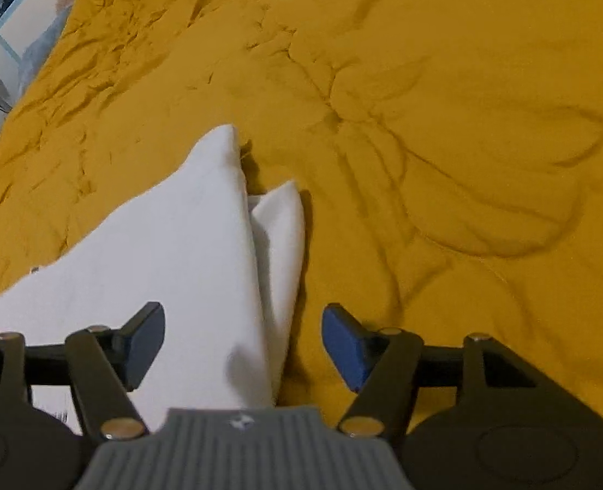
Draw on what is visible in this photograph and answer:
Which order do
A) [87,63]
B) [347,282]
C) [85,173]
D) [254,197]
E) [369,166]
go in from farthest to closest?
[87,63] → [85,173] → [254,197] → [369,166] → [347,282]

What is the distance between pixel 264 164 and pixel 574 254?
7.81 inches

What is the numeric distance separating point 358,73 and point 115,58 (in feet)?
2.99

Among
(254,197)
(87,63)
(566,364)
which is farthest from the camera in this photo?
(87,63)

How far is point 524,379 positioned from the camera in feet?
0.23

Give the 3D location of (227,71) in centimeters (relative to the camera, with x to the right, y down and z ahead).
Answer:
(-7.3, -18.0, 39.1)

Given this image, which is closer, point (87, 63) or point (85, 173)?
point (85, 173)

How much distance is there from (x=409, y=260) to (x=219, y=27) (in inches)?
18.76

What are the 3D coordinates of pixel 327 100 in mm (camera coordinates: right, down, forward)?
(19, -100, 271)

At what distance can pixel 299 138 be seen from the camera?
0.26 metres

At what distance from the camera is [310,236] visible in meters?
0.21

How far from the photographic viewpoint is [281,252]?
0.20 metres

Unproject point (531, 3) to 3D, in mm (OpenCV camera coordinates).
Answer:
(161, -154, 205)

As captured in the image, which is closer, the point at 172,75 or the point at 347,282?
the point at 347,282

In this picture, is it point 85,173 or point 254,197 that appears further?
point 85,173

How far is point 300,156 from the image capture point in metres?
0.25

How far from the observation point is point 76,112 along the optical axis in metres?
0.83

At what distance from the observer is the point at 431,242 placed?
0.567ft

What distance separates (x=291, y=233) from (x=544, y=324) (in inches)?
5.01

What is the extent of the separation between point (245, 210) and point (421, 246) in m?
0.10

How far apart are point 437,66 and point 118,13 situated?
3.759 feet

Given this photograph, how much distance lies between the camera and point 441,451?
0.06 m

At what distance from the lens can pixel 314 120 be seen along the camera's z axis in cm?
26.1
